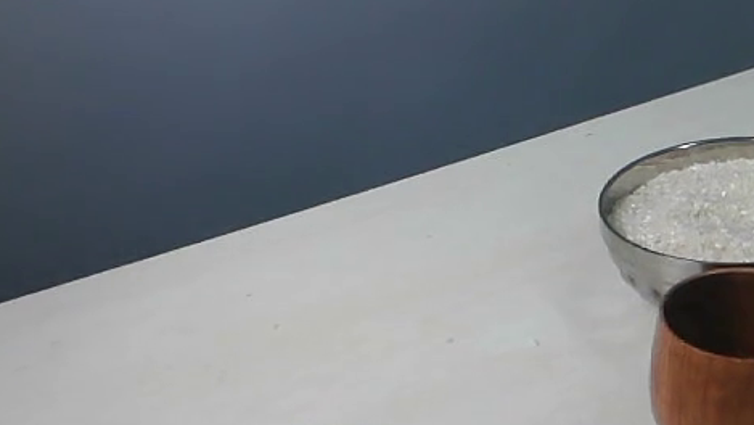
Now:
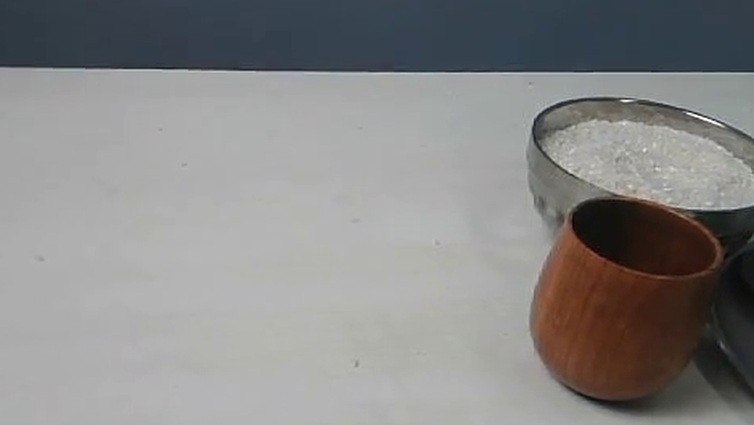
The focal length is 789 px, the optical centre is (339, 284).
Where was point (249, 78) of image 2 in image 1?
[316, 214]
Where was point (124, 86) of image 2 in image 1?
[206, 259]
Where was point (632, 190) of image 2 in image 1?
[721, 249]
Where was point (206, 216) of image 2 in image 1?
[307, 377]
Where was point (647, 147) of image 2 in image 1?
[725, 190]
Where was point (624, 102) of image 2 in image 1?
[685, 147]
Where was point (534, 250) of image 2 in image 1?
[638, 326]
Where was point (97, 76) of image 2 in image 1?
[180, 256]
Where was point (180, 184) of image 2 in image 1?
[277, 348]
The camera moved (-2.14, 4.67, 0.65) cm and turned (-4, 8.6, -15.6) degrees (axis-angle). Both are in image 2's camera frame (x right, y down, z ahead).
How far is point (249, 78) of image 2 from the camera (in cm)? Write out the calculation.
Match in image 1: (316, 214)
Lens distortion: small
With the camera's turn undone = (316, 214) rotated by (4, -8.6, 15.6) degrees = (225, 137)
Shift in y = 137 − 78 = 59 px
Pixels from centre = 137 − 284 = -147 px
Depth = (focal length × move down − pixels from centre × move ahead) / shift = (789 × 4.67 − (-147) × 0.65) / 59 = (3684.63 − (-95.55)) / 59 = 3780.18 / 59 = 64.1 cm
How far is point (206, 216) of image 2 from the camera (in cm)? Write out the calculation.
Match in image 1: (307, 377)
Lens distortion: small
With the camera's turn undone = (307, 377) rotated by (4, -8.6, 15.6) degrees = (172, 295)
Shift in y = 295 − 216 = 79 px
Pixels from centre = 295 − 284 = 11 px
Depth = (focal length × move down − pixels from centre × move ahead) / shift = (789 × 4.67 − 11 × 0.65) / 79 = (3684.63 − 7.15) / 79 = 3677.48 / 79 = 46.6 cm
